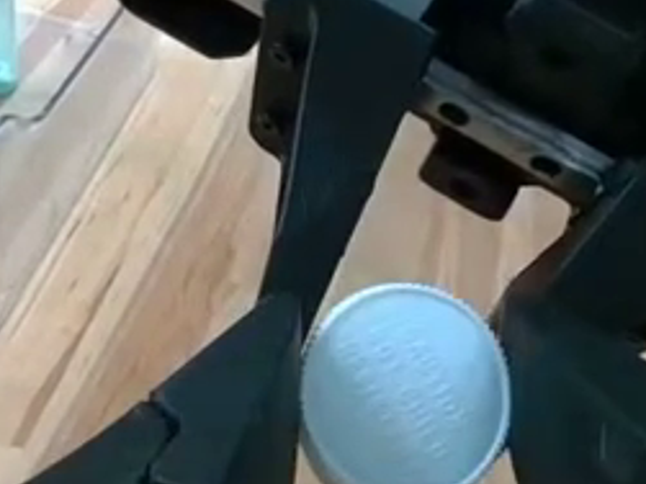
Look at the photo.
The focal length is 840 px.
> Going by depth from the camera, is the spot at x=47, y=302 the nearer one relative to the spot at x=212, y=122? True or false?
true
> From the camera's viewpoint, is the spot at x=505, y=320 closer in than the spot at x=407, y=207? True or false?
true
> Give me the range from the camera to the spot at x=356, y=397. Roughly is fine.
~10 centimetres
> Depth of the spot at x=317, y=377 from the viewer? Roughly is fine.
~10 centimetres
